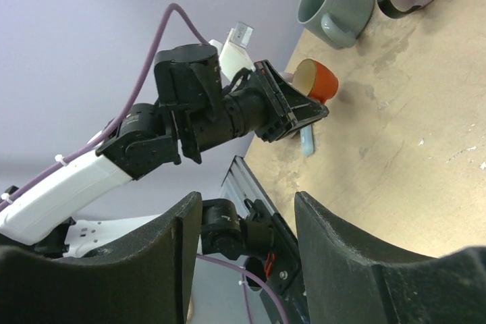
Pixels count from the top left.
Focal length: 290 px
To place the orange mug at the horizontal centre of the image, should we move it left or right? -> Left.
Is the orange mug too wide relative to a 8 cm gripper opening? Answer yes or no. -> No.
